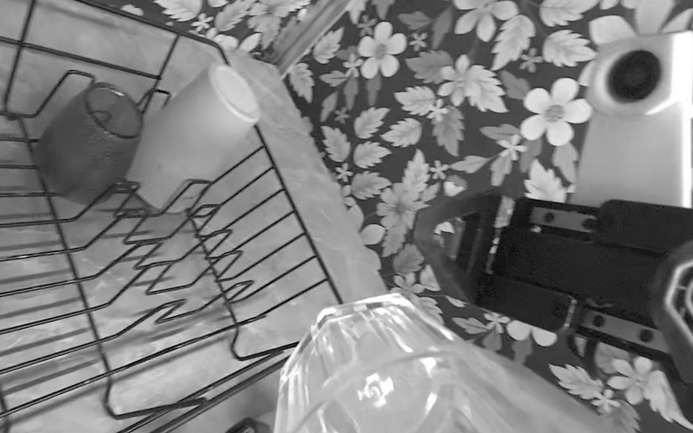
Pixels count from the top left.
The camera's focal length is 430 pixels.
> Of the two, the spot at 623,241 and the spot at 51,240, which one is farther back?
spot at 51,240
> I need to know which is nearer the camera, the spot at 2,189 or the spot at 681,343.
spot at 681,343
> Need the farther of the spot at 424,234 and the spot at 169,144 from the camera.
spot at 169,144
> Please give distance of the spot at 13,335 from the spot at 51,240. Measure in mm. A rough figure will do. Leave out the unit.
88
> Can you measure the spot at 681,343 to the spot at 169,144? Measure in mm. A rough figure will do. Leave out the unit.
368
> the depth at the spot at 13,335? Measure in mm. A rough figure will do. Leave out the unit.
280
